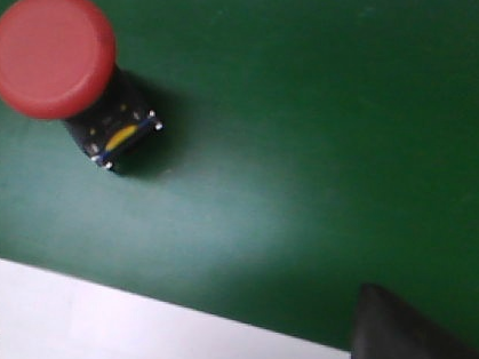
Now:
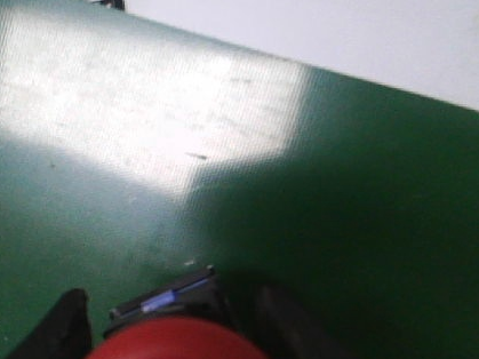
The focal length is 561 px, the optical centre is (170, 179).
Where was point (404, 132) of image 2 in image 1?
out of view
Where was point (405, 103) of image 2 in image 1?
out of view
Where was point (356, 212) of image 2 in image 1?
[313, 51]
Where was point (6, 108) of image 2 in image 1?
hidden
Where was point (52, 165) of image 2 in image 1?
hidden
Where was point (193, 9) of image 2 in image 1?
out of view
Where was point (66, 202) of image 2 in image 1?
hidden
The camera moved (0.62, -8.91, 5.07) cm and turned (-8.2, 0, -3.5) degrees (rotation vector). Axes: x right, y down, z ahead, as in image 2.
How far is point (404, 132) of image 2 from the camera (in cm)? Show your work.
Match in image 1: out of view, so can't triangulate
Depth ≈ 16.5 cm
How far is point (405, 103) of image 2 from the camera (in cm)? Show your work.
Match in image 1: out of view, so can't triangulate
Depth ≈ 16.5 cm
